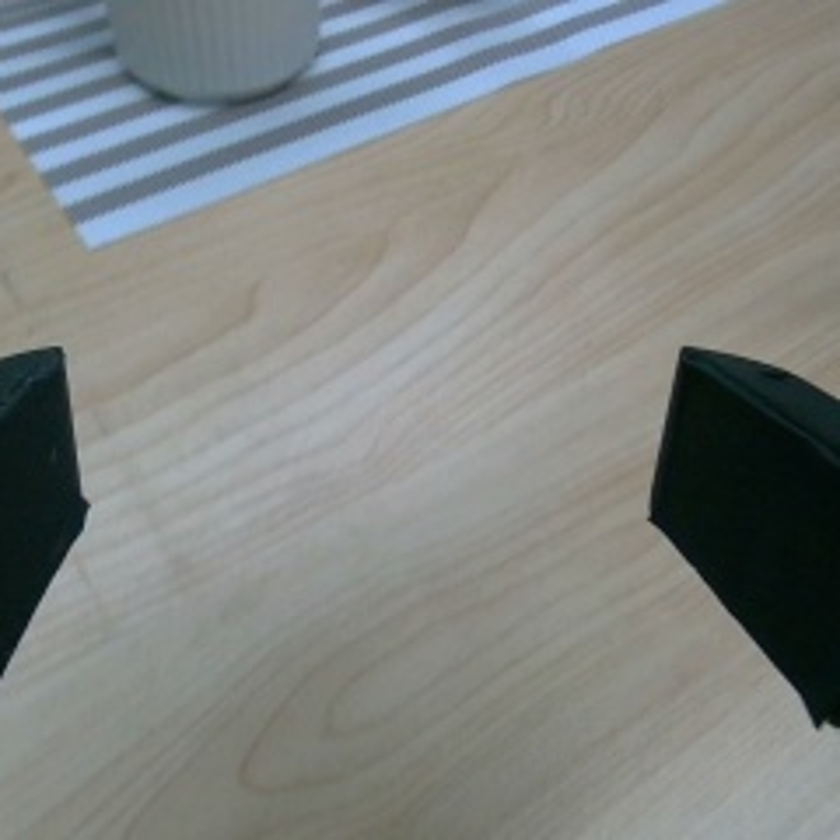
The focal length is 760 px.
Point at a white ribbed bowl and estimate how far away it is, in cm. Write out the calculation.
Location: (215, 50)
Opposite edges: (117, 50), (316, 50)
Size in the image = 316 - 117 = 199 px
Real size ≈ 7.9 cm
Depth = focal length * real size / size in the image = 760 * 7.9 / 199 = 30.2 cm
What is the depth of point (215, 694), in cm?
17.6
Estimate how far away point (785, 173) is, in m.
0.285
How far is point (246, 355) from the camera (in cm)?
23.3
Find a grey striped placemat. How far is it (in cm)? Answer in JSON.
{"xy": [138, 159], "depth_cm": 28.6}
